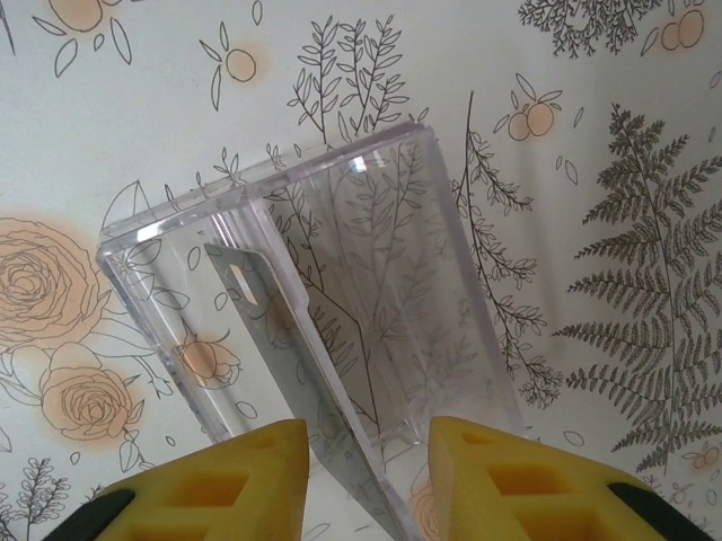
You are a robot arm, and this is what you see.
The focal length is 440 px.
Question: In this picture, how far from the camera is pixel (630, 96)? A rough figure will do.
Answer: ~147 millimeters.

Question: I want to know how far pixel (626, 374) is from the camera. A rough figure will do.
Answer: ~178 millimeters.

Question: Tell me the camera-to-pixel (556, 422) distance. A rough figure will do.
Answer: ~178 millimeters.

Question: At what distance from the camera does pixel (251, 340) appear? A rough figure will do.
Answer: ~143 millimeters.

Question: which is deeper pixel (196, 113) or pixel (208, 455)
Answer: Pixel (196, 113).

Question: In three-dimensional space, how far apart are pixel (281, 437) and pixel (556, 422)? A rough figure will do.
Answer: ~138 millimeters.

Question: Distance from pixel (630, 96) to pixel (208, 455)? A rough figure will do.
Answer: ~164 millimeters.

